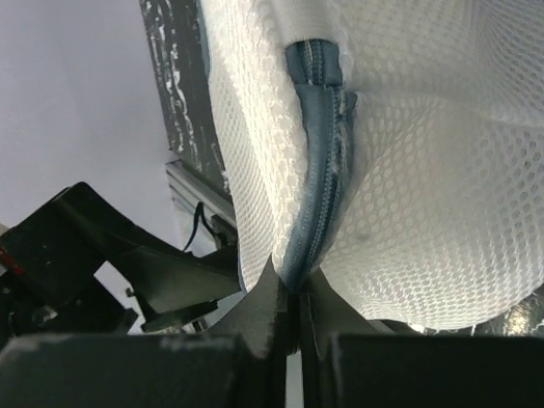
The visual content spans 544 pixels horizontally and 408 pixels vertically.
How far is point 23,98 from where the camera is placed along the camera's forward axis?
0.618m

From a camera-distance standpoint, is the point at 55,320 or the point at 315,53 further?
the point at 55,320

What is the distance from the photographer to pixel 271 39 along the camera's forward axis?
9.5cm

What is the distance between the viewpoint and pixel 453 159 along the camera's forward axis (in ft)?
0.383

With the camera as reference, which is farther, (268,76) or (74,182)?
(74,182)

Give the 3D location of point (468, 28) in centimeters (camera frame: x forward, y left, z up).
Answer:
(11.1, -5.6, 5.0)

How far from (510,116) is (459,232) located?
38mm

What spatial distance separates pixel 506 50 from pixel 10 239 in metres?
0.248

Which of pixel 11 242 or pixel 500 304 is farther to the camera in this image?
pixel 11 242

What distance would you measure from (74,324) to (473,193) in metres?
0.229

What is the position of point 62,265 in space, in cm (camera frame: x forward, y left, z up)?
(24.2, 12.0, -3.5)

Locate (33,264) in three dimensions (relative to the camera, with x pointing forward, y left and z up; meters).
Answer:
(0.231, 0.131, -0.033)

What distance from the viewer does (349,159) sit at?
96 millimetres

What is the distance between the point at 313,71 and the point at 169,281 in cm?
19.6

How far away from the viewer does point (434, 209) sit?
121 mm

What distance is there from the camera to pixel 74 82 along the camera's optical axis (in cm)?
64.1

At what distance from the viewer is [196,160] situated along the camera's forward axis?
0.631m

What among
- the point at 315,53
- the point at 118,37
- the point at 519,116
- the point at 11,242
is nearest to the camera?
the point at 315,53

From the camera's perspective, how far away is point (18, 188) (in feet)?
2.177

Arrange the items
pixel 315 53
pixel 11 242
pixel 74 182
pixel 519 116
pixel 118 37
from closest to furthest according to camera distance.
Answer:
pixel 315 53
pixel 519 116
pixel 11 242
pixel 118 37
pixel 74 182

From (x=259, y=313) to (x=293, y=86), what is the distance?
52 mm

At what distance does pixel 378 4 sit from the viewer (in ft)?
0.337

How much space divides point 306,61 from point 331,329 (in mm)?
59
